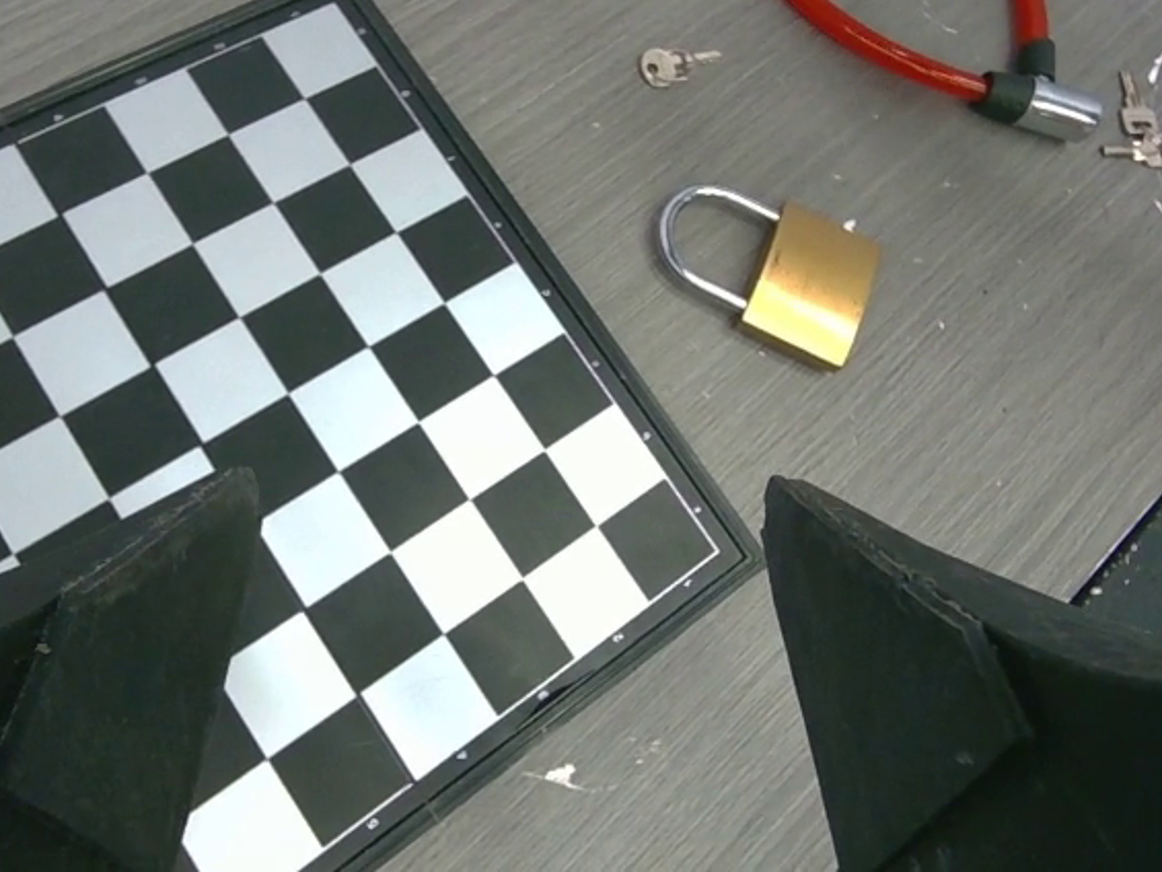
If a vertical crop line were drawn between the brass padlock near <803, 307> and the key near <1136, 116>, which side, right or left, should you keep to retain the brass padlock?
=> left
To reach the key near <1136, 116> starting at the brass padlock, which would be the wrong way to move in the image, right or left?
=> left
